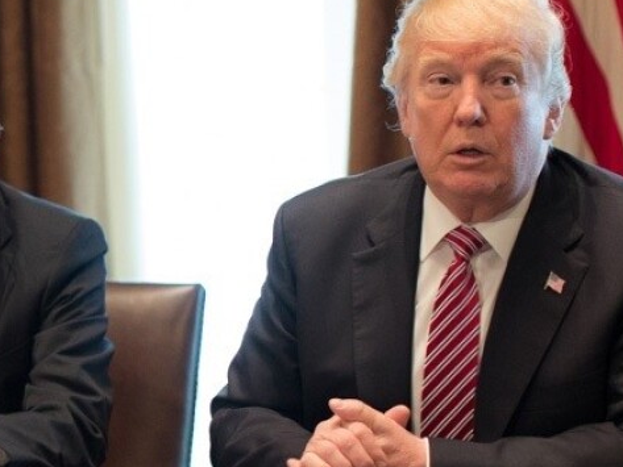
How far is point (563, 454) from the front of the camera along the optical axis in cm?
226

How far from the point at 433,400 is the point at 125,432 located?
732mm

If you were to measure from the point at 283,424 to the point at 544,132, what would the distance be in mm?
648

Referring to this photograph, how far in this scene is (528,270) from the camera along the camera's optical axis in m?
2.53

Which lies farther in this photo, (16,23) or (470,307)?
(16,23)

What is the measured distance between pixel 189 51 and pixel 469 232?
220 centimetres

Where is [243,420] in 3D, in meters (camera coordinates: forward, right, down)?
(2.55, -0.11, 0.30)

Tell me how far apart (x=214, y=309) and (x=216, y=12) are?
860 millimetres

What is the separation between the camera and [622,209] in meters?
2.57

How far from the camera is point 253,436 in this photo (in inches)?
96.6

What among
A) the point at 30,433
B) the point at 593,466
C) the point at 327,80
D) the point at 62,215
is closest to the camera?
the point at 593,466

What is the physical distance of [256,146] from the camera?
4.60m

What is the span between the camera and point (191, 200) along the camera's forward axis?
4.69 meters

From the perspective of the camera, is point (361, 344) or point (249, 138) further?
point (249, 138)

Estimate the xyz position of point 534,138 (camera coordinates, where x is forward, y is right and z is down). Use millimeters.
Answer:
(2604, 355, -152)

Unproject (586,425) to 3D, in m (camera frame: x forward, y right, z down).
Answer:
(2.42, 0.41, 0.29)

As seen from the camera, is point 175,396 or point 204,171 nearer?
point 175,396

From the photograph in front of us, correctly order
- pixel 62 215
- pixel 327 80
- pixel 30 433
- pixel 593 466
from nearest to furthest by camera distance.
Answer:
1. pixel 593 466
2. pixel 30 433
3. pixel 62 215
4. pixel 327 80

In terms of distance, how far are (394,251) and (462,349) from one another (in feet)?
0.70

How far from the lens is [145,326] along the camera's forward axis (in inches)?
121

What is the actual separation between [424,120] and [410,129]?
0.07 meters

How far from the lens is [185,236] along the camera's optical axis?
4693 millimetres

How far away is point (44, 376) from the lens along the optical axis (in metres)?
2.92
